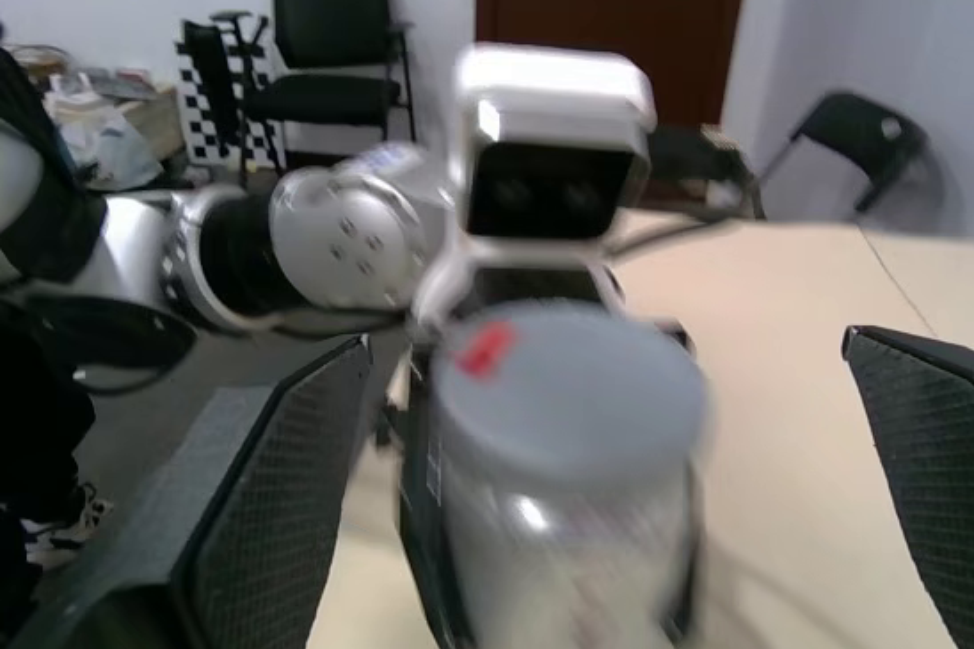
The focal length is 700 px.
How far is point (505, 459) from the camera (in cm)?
10.0
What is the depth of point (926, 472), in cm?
8.2
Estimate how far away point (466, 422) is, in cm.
10.4
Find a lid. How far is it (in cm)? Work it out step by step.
Location: (566, 395)
Endpoints: (432, 398), (704, 398)
Span in pixels = 704 - 432 = 272 px
True span ≈ 4.3 cm
Distance = focal length * true span / span in pixels = 700 * 4.3 / 272 = 11.1 cm
